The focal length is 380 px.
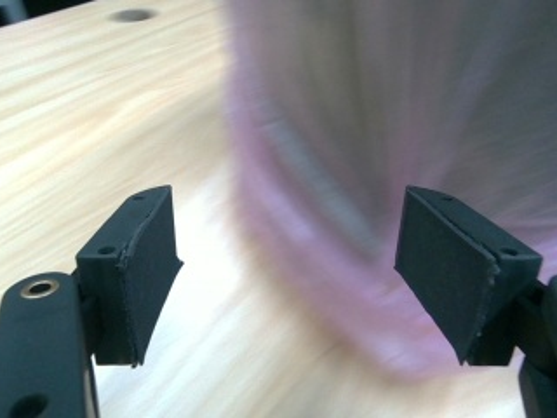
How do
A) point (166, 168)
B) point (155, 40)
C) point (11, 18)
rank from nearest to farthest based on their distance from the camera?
point (166, 168) < point (155, 40) < point (11, 18)

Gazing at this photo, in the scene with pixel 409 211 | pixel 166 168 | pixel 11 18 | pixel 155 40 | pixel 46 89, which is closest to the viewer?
pixel 409 211

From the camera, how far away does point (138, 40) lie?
1.270 feet

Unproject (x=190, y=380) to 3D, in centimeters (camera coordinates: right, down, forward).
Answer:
(-3.5, 6.9, 14.9)

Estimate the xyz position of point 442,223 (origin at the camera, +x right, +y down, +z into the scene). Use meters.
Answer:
(0.038, 0.003, 0.090)

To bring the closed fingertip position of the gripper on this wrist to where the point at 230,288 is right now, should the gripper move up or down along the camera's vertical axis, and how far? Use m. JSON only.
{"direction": "down", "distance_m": 0.030}

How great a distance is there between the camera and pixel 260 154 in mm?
243

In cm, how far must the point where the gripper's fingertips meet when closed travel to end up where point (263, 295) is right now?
7.1

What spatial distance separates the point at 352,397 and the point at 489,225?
93 mm

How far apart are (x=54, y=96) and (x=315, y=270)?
0.852ft

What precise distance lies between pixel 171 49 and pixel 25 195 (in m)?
0.227

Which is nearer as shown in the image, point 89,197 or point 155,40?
point 89,197

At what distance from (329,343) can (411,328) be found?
0.038 m

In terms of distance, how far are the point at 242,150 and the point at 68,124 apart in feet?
0.439

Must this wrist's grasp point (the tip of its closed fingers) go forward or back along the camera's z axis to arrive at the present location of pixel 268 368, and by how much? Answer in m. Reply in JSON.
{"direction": "forward", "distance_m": 0.038}

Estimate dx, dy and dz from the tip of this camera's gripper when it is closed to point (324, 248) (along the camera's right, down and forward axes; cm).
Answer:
(2.0, 1.3, 8.5)

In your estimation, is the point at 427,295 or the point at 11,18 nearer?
the point at 427,295

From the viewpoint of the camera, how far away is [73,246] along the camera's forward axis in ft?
0.615

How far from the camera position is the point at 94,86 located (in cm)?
31.3

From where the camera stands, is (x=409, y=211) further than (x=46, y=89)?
No

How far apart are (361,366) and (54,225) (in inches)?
6.67

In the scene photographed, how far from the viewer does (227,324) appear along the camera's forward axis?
0.544 feet

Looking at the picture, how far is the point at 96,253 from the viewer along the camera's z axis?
2.83 inches

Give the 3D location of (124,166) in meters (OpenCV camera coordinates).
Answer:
(-0.099, -0.027, 0.238)

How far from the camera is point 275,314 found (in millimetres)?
169

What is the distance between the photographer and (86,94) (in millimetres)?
301

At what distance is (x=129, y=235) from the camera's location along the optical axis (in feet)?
0.258
